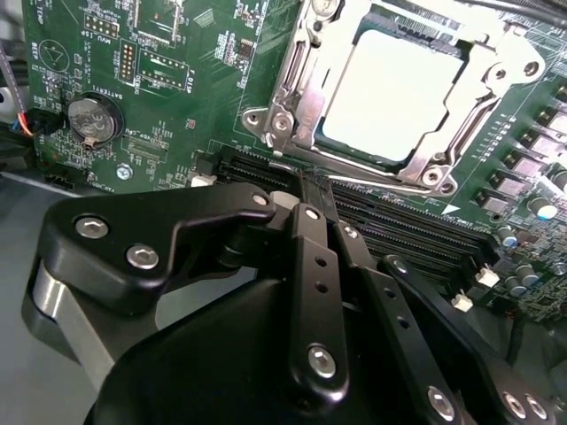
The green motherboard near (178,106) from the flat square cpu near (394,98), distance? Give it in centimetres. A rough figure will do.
9

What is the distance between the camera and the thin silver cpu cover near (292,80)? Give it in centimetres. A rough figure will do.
13

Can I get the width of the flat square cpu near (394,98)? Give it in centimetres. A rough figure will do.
4

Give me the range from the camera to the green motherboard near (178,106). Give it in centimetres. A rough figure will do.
15

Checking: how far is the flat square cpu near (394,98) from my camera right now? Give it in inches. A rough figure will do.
5

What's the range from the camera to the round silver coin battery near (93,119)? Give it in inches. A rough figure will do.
6

